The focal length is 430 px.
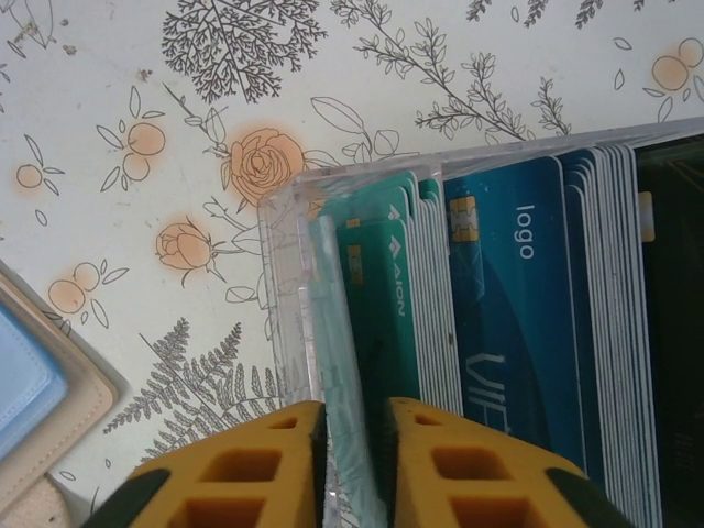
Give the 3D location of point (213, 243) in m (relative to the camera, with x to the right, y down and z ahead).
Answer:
(-0.048, -0.007, 0.150)

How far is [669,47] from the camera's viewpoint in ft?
0.49

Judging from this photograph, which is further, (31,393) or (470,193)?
(31,393)

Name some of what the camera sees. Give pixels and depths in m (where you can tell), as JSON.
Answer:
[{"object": "clear box", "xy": [284, 286]}, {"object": "cards", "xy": [506, 309], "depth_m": 0.100}]

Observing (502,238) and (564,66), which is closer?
(502,238)

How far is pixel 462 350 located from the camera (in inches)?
4.38

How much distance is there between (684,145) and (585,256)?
0.104ft

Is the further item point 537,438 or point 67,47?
point 67,47

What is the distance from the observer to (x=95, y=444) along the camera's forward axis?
15.2cm

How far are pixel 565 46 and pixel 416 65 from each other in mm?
53

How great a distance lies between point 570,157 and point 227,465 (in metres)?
0.09

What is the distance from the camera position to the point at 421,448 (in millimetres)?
70

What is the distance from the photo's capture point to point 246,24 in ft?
0.48

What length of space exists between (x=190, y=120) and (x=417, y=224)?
0.314 ft

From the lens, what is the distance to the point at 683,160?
0.09 meters

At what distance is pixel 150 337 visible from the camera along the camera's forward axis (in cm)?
15.1

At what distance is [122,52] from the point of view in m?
0.15

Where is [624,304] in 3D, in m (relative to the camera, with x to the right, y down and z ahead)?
(0.053, 0.008, 0.085)
